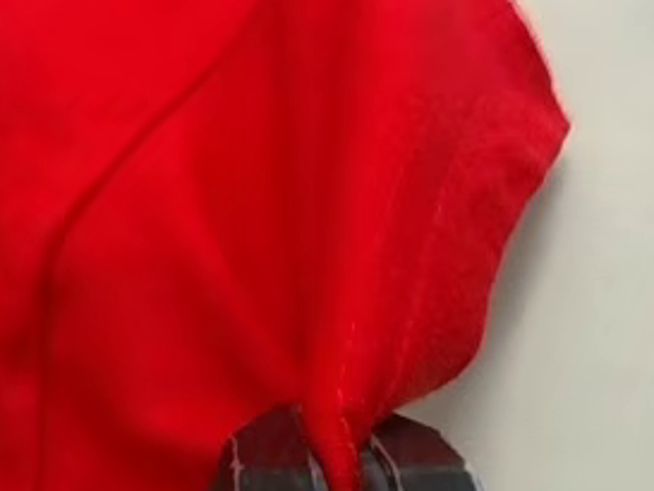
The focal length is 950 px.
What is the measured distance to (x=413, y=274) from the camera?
98 mm

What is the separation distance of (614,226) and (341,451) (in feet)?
0.243

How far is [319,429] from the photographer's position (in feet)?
0.264

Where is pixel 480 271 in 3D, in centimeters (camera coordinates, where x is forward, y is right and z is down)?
(11.0, 1.7, 0.3)

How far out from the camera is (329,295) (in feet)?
0.304

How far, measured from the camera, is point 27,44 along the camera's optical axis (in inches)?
5.74

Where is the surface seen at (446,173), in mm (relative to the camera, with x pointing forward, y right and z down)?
(109, 13, -8)

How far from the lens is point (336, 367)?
8.5 centimetres

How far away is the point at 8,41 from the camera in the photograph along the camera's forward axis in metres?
0.145

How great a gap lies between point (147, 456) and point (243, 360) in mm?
16

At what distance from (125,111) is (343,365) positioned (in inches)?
2.72

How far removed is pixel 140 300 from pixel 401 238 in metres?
0.035

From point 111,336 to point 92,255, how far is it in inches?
0.52

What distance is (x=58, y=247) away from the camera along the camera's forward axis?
4.84 inches

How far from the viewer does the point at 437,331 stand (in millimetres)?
100

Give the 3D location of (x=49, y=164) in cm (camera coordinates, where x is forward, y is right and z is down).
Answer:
(13.3, -4.0, -1.2)

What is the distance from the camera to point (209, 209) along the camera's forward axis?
4.80 inches

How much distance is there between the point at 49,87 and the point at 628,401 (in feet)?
0.307
